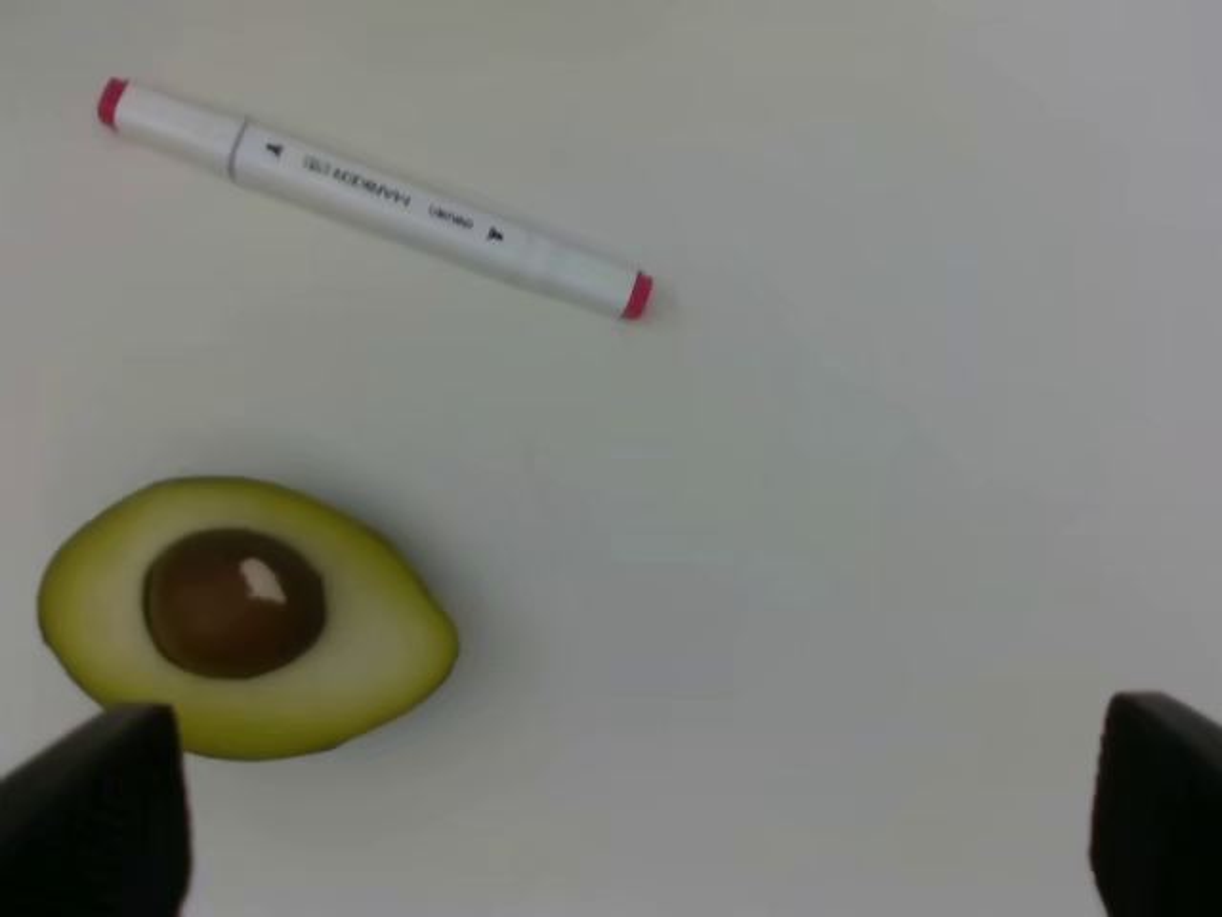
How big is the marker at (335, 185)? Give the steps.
Actual size ≈ 16.0 cm
Edges: (100, 97), (649, 303)
Size in the image = √((649 - 100)² + (303 - 97)²) = 586 px
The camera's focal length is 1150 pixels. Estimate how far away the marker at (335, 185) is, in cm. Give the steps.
Depth = focal length × actual size / size in the image = 1150 × 16.0 / 586 = 31.4 cm
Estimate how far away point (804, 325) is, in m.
0.36
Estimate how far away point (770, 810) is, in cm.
32.0
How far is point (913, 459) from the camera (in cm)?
35.4
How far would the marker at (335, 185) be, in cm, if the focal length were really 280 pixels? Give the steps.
Depth = focal length × actual size / size in the image = 280 × 16.0 / 586 = 7.6 cm
